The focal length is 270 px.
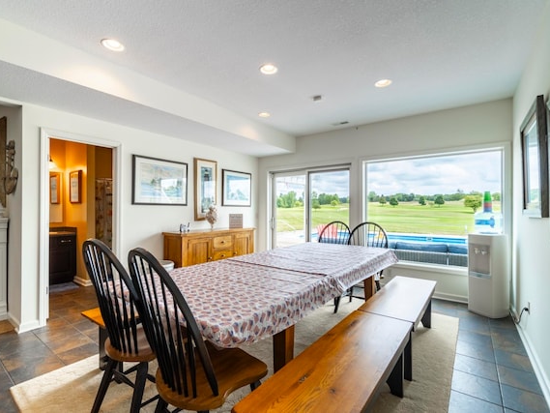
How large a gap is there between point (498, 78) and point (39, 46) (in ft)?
13.6

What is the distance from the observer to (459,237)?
3789mm

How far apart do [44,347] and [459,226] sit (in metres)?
4.85

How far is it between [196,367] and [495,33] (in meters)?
3.01

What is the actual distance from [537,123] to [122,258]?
4.26 meters

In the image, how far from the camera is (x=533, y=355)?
214 cm

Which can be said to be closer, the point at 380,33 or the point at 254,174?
the point at 380,33

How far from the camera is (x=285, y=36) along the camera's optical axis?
2.11m

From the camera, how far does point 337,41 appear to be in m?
2.18

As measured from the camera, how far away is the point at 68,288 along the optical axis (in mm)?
4120

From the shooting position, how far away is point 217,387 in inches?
43.4

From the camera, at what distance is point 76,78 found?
7.44 ft

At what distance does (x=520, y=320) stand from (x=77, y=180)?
20.1 feet

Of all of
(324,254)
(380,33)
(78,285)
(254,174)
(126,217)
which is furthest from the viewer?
(254,174)

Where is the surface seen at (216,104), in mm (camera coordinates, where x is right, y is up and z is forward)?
(-748, 1288, 3484)

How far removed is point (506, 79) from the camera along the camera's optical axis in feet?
9.31

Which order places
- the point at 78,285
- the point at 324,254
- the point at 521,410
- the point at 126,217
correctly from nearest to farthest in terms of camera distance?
1. the point at 521,410
2. the point at 324,254
3. the point at 126,217
4. the point at 78,285

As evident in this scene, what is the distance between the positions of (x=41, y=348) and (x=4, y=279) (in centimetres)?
120

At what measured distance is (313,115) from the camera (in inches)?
155

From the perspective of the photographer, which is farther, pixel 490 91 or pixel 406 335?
pixel 490 91

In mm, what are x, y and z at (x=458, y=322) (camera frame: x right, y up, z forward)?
(1955, -1235, 2936)

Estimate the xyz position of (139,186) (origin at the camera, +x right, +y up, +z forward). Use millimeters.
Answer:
(-1799, 270, 3645)
